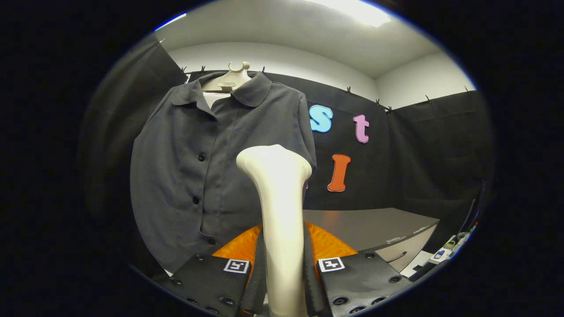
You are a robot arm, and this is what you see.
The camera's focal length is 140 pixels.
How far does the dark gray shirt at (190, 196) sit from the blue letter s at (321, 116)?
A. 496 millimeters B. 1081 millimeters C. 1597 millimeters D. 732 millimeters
B
